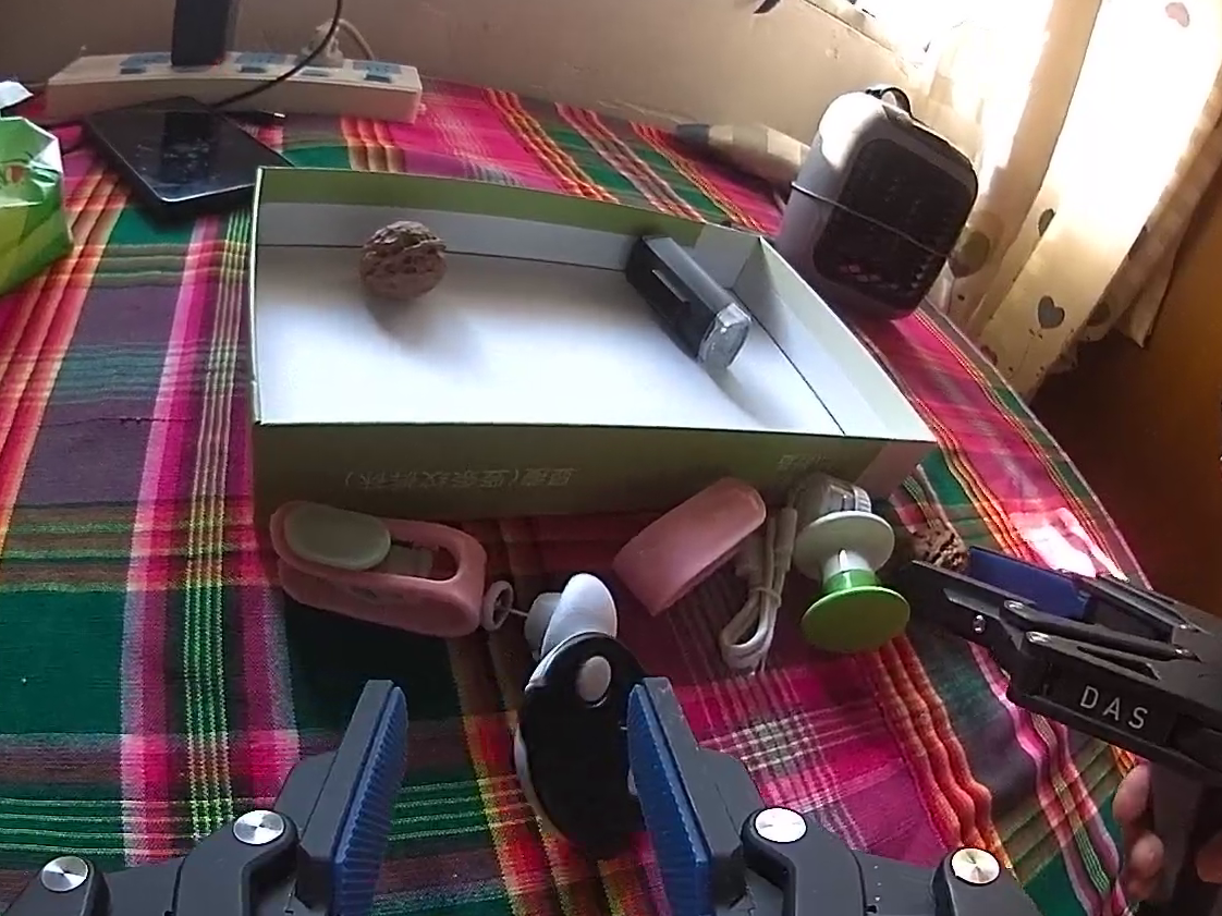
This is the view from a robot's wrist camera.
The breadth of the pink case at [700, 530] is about 1.9 centimetres.
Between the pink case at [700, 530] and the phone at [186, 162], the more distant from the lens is the phone.
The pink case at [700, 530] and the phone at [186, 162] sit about 28.2 centimetres from each other.
